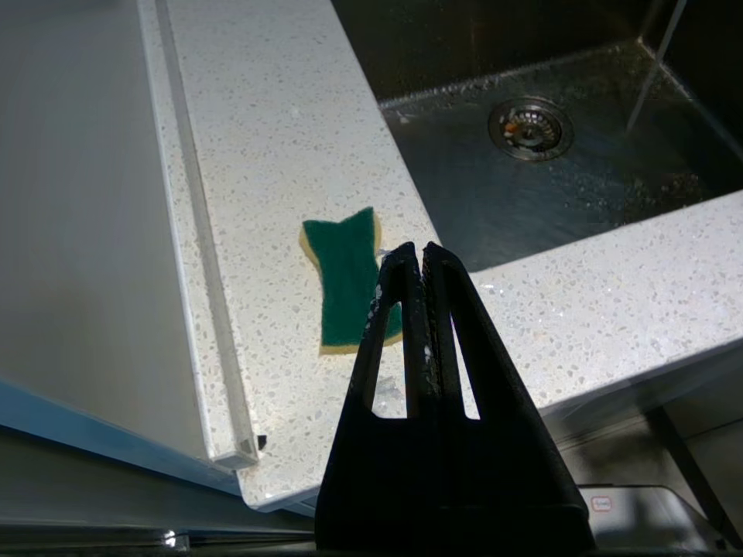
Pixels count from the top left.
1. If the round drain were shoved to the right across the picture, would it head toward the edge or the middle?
the edge
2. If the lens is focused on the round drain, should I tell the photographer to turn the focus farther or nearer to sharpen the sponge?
nearer
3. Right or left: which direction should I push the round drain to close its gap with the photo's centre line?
left
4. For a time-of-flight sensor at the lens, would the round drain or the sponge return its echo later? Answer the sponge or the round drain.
the round drain
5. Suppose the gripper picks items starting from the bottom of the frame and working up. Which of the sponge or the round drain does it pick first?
the sponge
